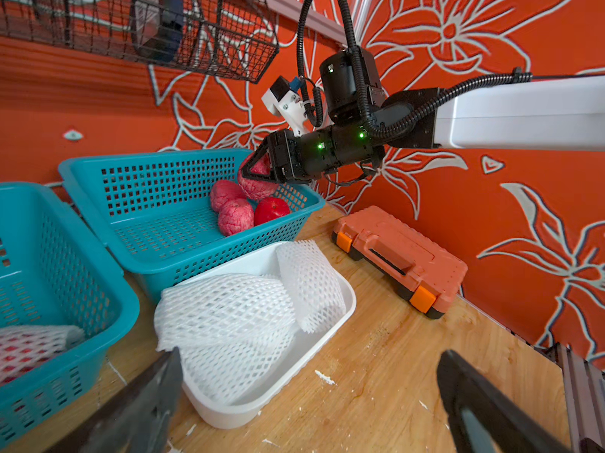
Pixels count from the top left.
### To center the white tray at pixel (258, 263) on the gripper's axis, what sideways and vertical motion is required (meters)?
To line the gripper up with the white tray at pixel (258, 263) in its own frame, it should move 0.083 m left and 0.148 m down.

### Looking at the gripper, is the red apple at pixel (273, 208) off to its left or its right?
Going by the photo, left.

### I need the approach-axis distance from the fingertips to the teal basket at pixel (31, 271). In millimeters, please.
About 200 mm.

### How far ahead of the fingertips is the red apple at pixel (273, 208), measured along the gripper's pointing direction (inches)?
The red apple at pixel (273, 208) is 15.7 in ahead.

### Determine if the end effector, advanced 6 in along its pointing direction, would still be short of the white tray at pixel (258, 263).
Yes.

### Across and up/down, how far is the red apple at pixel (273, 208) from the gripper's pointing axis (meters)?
The alignment correction needed for the red apple at pixel (273, 208) in the tool frame is 0.075 m left and 0.123 m down.

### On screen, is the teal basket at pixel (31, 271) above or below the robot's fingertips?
The teal basket at pixel (31, 271) appears above the robot's fingertips in the picture.

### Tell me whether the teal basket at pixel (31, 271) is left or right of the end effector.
Left.

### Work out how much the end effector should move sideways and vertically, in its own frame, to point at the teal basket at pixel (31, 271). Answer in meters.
The in-plane displacement from the gripper axis to the teal basket at pixel (31, 271) amounts to 0.359 m left and 0.115 m down.

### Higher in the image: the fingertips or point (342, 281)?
Point (342, 281) is higher in the image.

